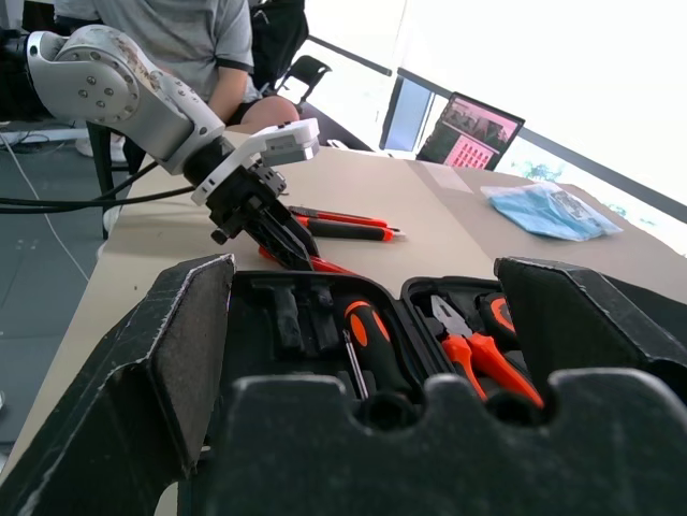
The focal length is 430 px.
Range to the spot at pixel (118,119)? Use a full sentence.

The spot at pixel (118,119) appears at a camera distance of 31.1cm.

Let me know the depth of the spot at pixel (145,133). Use a full sentence.

Along the camera's viewing axis, the spot at pixel (145,133) is 32.1cm out.

For the log: distance between the spot at pixel (510,264) and the spot at pixel (198,165)? Use a full sentence.

The vector from the spot at pixel (510,264) to the spot at pixel (198,165) has a length of 29.7cm.

how about the spot at pixel (104,33), is it farther than 10cm from the camera
True or false?

True

Could you estimate how far the spot at pixel (371,316) is from the camera? Use a full sentence.

In camera coordinates, the spot at pixel (371,316) has a depth of 30.7cm.

am i right that the spot at pixel (498,190) is further from camera than the spot at pixel (198,165)
True or false?

True

what depth is the spot at pixel (510,264) at
Use a full sentence.

Looking through the camera, the spot at pixel (510,264) is about 9.9cm away.

